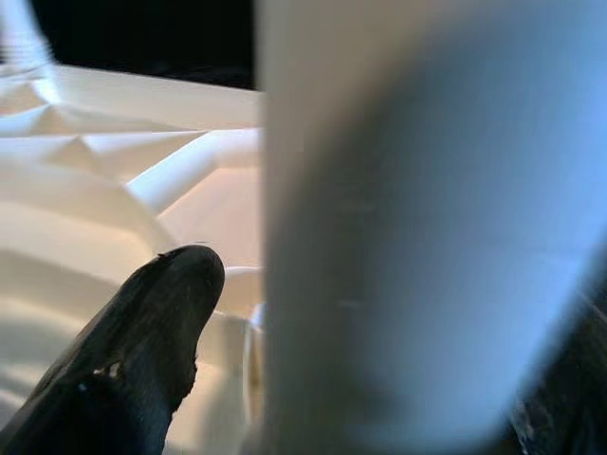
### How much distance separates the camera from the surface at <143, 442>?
It's roughly 6.0 cm from the lens.

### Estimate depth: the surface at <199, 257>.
Estimated at 8.7 cm.

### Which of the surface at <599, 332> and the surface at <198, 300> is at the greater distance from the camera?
The surface at <198, 300>, I'd say.

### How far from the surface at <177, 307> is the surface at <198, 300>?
roughly 0.8 cm

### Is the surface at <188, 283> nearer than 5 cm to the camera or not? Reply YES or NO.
NO

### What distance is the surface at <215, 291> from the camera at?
The surface at <215, 291> sits about 9.0 cm away.

